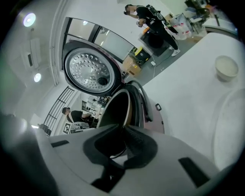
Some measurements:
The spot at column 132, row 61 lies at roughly 6.7 feet from the camera.
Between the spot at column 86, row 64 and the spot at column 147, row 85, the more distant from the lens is the spot at column 147, row 85.
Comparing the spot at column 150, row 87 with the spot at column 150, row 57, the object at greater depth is the spot at column 150, row 57.
